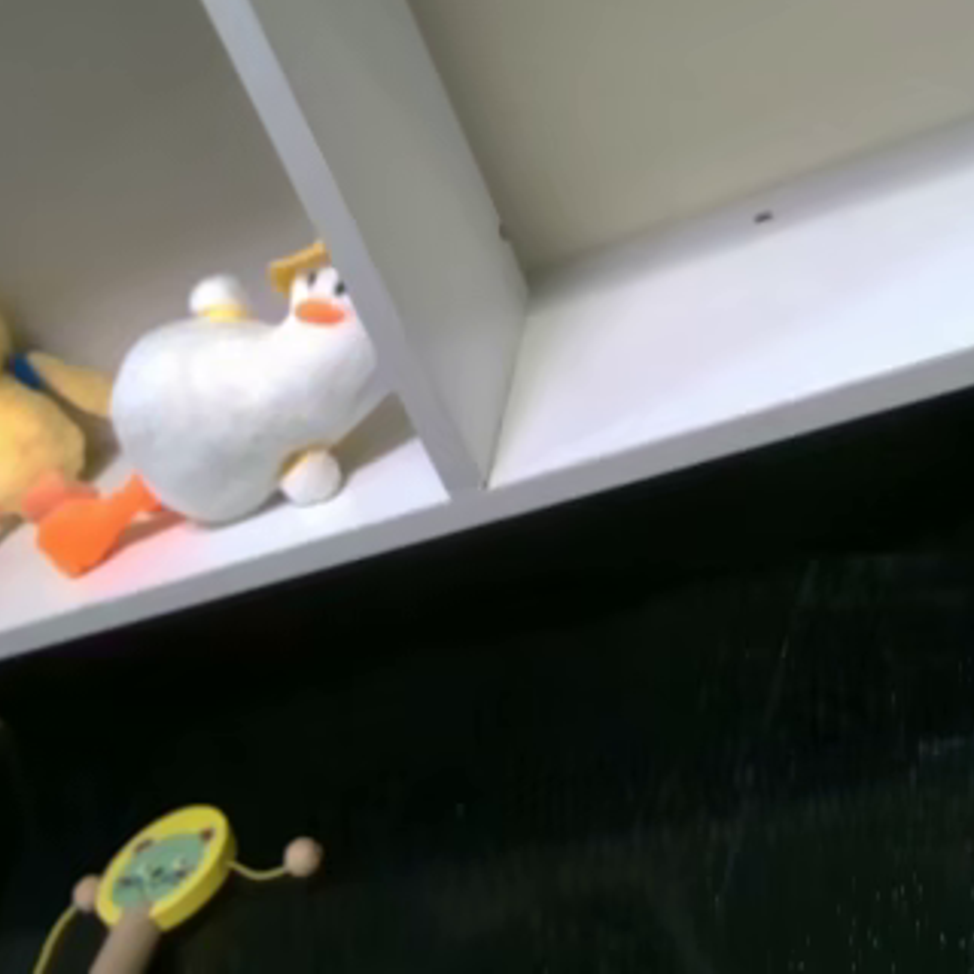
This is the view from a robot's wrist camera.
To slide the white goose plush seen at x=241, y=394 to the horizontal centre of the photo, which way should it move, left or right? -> right
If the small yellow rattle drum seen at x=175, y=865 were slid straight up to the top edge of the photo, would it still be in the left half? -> yes
